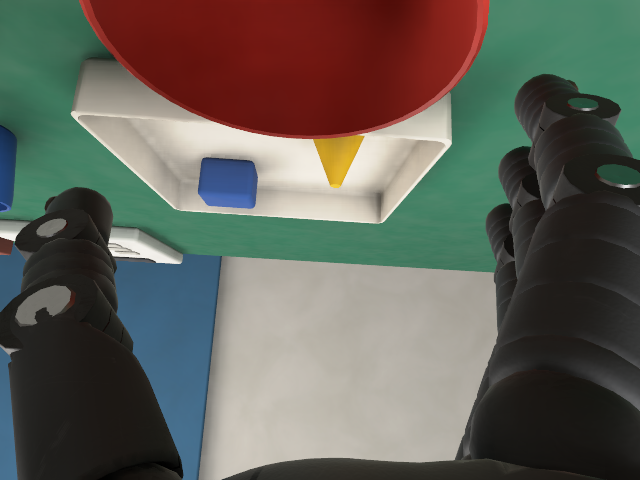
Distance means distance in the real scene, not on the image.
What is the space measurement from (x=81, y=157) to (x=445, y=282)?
7.150 feet

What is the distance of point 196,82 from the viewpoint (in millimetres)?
153

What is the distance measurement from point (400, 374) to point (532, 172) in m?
2.261

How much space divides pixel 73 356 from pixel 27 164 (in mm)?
476

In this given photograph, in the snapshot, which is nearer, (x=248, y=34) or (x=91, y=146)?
(x=248, y=34)

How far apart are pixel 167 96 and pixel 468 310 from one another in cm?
239.1

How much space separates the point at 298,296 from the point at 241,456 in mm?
888

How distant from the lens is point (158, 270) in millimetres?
2188

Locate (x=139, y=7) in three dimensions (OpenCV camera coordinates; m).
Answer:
(-0.059, -0.076, 0.128)

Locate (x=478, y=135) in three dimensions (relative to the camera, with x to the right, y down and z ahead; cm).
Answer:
(12.9, -8.5, 32.1)

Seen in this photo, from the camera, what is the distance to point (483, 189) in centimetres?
44.4

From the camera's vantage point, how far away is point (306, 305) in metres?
2.253

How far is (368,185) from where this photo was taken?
439 mm

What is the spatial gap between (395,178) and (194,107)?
270 millimetres

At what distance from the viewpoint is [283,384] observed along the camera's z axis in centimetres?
216.1

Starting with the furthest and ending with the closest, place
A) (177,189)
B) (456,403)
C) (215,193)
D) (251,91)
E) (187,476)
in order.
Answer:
1. (456,403)
2. (187,476)
3. (177,189)
4. (215,193)
5. (251,91)

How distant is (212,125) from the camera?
320 mm

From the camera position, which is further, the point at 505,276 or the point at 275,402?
the point at 275,402

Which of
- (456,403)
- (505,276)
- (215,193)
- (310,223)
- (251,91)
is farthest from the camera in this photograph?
(456,403)

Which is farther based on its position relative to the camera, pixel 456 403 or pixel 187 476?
pixel 456 403

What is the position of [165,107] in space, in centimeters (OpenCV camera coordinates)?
(-9.4, -8.1, 24.0)

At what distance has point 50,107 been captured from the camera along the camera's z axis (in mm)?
313

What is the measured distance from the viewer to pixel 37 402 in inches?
2.70
